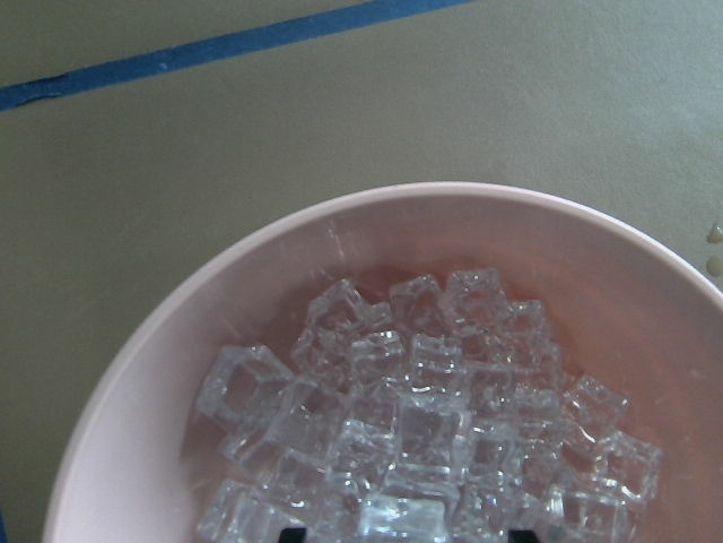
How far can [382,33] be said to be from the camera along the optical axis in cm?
23.5

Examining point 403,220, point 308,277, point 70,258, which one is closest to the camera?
point 403,220

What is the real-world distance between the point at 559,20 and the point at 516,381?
0.166 meters

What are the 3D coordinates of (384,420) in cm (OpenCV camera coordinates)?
(0.8, 5.3, 18.6)

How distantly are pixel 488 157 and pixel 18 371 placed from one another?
0.225 metres

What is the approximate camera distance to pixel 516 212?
0.458ft

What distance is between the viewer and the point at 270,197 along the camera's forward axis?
9.09 inches

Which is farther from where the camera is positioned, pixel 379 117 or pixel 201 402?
pixel 379 117

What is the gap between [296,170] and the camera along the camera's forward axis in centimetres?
23.2

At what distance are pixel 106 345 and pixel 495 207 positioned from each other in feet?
0.580

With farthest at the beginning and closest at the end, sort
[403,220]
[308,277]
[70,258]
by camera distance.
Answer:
1. [70,258]
2. [308,277]
3. [403,220]

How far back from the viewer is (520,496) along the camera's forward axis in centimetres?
18.4

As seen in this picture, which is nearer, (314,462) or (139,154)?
(314,462)

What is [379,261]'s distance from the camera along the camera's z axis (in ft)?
0.588

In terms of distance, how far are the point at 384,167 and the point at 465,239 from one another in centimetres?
8.1

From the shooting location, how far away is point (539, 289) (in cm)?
18.3

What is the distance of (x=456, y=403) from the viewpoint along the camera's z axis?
185 millimetres

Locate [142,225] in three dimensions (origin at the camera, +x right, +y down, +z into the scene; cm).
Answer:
(-9.6, -1.9, 22.8)

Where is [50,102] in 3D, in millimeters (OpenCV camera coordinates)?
(-137, -73, 228)

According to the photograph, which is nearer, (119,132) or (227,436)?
(227,436)

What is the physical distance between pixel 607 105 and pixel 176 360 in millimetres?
213

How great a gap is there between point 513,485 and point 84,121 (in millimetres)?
229

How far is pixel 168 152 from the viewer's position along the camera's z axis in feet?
0.753
